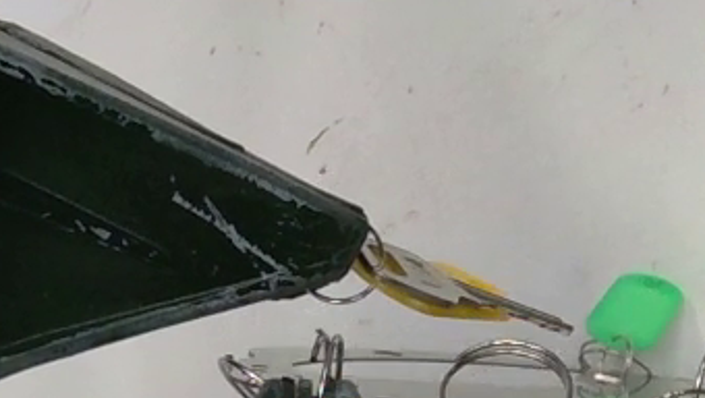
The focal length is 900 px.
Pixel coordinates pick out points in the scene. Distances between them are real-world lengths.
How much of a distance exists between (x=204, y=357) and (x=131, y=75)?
0.200 metres

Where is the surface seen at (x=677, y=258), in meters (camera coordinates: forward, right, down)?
(0.315, 0.113, 0.021)

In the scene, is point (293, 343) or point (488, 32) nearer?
point (488, 32)

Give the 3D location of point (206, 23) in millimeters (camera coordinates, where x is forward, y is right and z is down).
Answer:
(540, -86, -102)

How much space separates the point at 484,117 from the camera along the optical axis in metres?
0.386

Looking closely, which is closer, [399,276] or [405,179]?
[399,276]

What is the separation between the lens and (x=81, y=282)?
6.88 inches

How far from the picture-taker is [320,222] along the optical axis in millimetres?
174

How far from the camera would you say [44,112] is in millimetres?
165

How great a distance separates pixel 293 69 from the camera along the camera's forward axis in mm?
480

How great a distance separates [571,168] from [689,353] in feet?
0.277

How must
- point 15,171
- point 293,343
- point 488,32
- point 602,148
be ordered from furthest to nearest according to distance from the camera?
point 293,343 → point 488,32 → point 602,148 → point 15,171

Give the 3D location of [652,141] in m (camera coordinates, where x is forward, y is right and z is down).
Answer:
(0.328, 0.107, -0.020)

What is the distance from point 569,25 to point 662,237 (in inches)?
3.72

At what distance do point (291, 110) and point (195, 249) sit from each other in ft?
1.012

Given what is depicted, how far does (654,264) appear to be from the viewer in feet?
1.051

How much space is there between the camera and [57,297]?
0.175 m

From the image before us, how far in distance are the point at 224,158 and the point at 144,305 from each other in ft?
0.112

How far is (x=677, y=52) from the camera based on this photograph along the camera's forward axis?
327 millimetres

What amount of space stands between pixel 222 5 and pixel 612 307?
309 mm

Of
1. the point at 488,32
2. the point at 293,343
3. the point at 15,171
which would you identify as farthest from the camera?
the point at 293,343

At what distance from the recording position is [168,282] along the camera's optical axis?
176 mm
